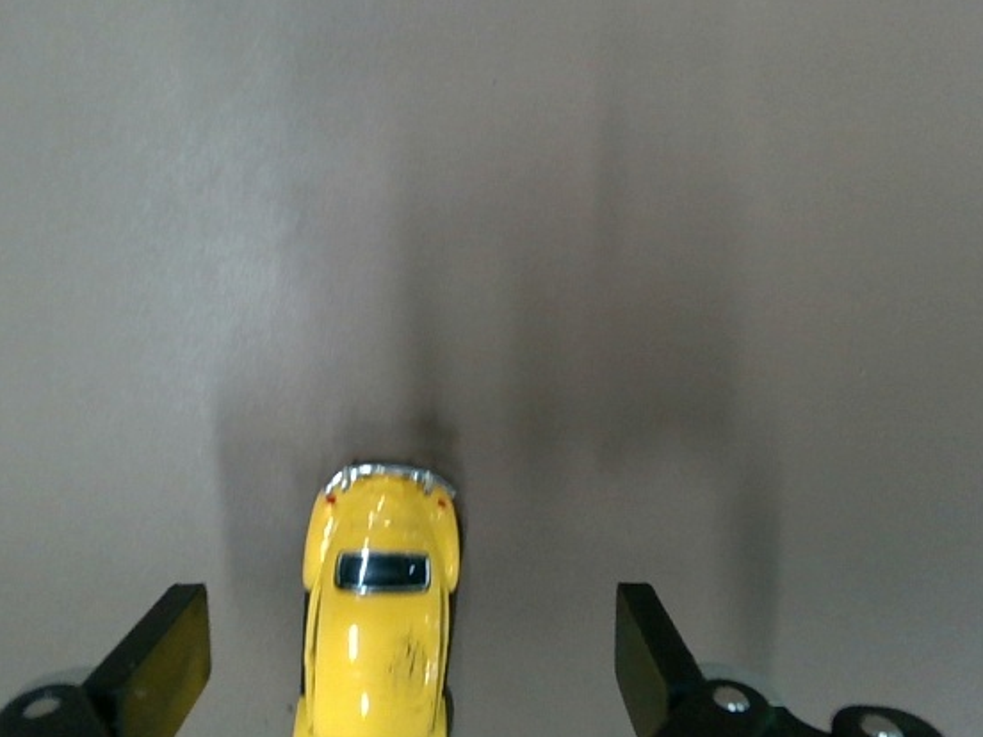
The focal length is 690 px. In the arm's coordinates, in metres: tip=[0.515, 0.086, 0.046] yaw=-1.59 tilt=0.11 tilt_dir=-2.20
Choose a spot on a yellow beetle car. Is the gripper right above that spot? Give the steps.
Yellow beetle car: pixel (381, 625)
Where the gripper would land: (411, 551)
Gap right in the picture ≈ -0.008 m
Gap up in the picture ≈ -0.016 m
Picture right, in the arm's axes = (cos(yaw), sin(yaw)) = (cos(-1.59), sin(-1.59)) = (-0.019, -1.000)
Picture up, in the arm's axes = (-sin(yaw), cos(yaw)) = (1.000, -0.019)
Move = gap right × picture right + gap up × picture up = -0.008 × (-0.019, -1.000) + (-0.016) × (1.000, -0.019) = (-0.016, 0.008) m
Target = tip + move = (0.515, 0.086) + (-0.016, 0.008) = (0.499, 0.094) m
Distance to move = √((-0.016)² + 0.008²) = 0.018 m
Lined up (within 0.02 m)? 0.018 < 0.02, so yes
